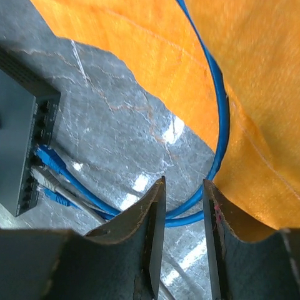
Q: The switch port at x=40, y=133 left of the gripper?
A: yep
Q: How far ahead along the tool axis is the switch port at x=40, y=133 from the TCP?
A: 8.2 cm
